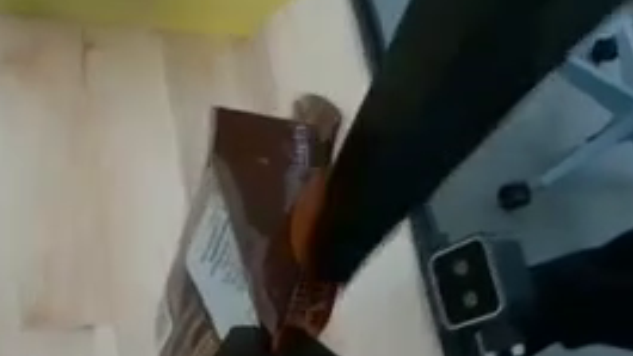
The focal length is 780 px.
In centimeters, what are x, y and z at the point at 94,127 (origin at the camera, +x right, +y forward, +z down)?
(-11.5, 38.9, -2.6)

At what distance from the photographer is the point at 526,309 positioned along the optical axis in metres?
0.42

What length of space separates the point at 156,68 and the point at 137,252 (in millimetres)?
110

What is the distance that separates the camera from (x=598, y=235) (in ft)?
6.09

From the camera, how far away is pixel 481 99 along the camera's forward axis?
0.10 m

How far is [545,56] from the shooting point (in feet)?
0.32

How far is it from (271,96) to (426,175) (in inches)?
14.26

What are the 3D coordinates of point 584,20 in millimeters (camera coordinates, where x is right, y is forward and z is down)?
(30, 95, -18)

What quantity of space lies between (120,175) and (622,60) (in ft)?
6.51

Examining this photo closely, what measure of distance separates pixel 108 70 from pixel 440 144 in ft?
1.11

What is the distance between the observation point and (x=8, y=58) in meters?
0.38

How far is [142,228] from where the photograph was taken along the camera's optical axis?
38.0 cm

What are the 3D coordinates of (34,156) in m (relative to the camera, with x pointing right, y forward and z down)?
(-0.139, 0.366, -0.011)

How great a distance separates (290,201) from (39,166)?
0.29 metres

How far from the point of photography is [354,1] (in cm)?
52.6

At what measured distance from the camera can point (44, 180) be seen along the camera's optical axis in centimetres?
36.3

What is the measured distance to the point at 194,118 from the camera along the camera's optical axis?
423mm

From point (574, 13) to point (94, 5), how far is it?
343 mm
